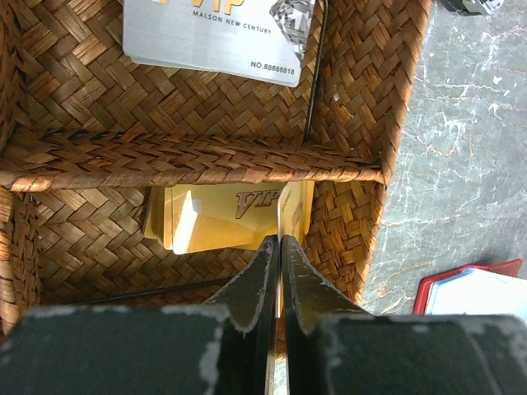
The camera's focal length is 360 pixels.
In standard image coordinates, where y grows downward, which of the silver card at <214, 36> or the gold card marked VIP has the smaller y value?
the silver card
Which of the gold card marked VIP or the silver card at <214, 36> leaves more empty space between itself and the bottom of the image?
the silver card
